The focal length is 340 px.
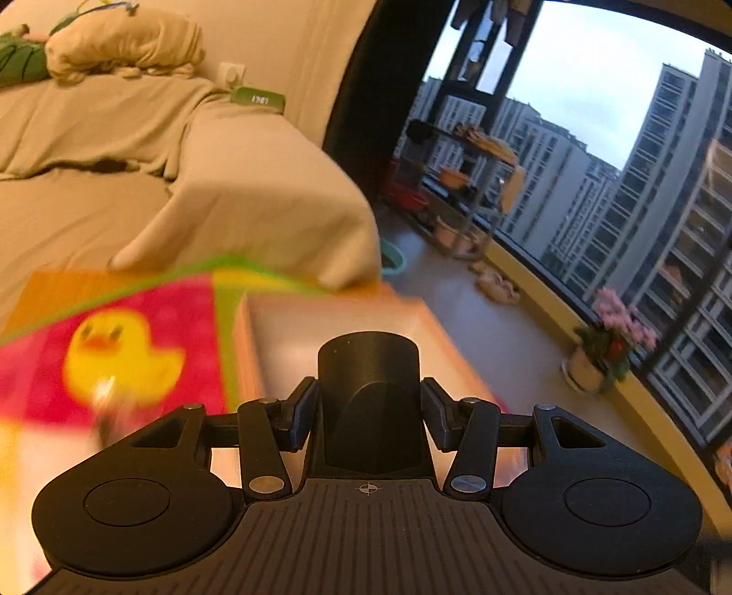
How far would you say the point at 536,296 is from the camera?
2022 millimetres

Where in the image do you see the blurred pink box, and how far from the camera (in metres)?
(339, 321), 0.342 metres

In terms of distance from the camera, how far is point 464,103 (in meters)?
2.499

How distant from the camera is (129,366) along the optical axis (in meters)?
0.249

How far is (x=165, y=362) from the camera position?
0.889 ft

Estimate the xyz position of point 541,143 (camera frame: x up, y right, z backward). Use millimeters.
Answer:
(1169, 1280, -2093)

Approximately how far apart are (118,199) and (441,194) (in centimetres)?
249.9

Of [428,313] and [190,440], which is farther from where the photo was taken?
[428,313]

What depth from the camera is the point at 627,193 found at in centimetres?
163.5

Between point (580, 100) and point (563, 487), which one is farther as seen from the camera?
point (580, 100)

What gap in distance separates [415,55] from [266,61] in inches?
20.48

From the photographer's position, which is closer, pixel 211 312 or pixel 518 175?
pixel 211 312

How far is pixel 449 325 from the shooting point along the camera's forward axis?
1582 millimetres

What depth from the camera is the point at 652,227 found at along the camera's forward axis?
151.7 centimetres

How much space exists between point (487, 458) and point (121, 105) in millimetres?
1021

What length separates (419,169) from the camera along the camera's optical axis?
2.598 metres

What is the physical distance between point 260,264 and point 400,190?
2.474m

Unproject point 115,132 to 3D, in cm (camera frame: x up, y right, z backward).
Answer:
(44.8, -66.5, -63.6)
